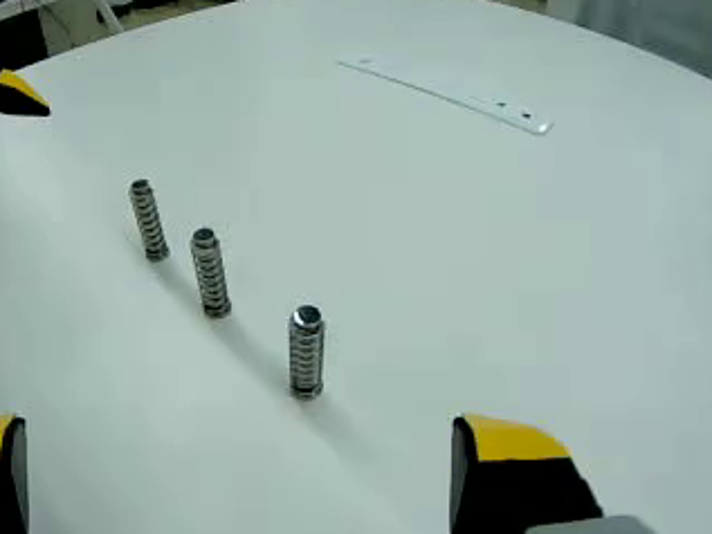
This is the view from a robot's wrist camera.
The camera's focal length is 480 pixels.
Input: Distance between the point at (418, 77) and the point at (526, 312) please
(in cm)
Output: 38.3 cm
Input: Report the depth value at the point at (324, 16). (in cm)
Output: 79.9 cm
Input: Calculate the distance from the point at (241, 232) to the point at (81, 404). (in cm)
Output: 16.6 cm
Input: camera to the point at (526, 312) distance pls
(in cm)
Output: 28.7 cm
